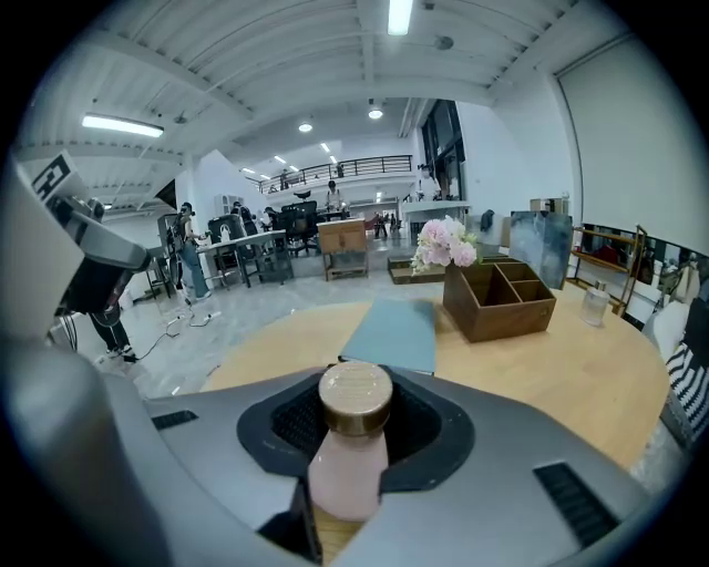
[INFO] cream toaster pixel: No cream toaster visible
[INFO] sensor-to-spot at (308, 286) distance: 2.18 m
